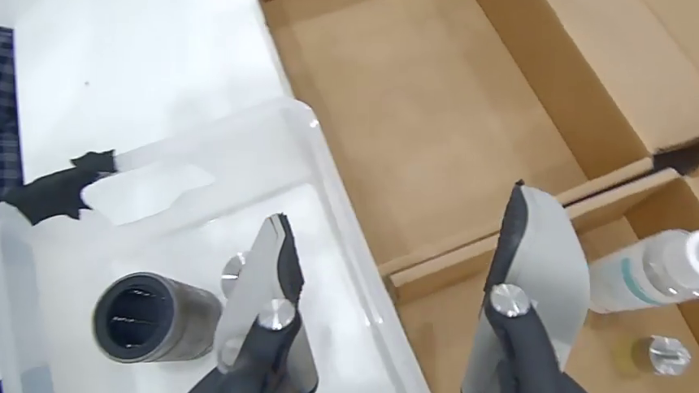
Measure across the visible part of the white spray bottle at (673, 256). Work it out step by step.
True span ≈ 3.9 cm
Endpoints: (669, 230), (680, 302)
Apparent span = √((680 − 669)² + (302 − 230)²) = 73 px
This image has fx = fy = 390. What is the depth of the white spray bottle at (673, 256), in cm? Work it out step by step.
Distance from the camera = focal length × true span / apparent span = 390 × 3.9 / 73 = 20.8 cm
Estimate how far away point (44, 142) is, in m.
0.334
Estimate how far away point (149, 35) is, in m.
0.372
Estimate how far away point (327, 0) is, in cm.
38.1
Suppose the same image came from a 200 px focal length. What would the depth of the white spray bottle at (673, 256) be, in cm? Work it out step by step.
Distance from the camera = focal length × true span / apparent span = 200 × 3.9 / 73 = 10.7 cm
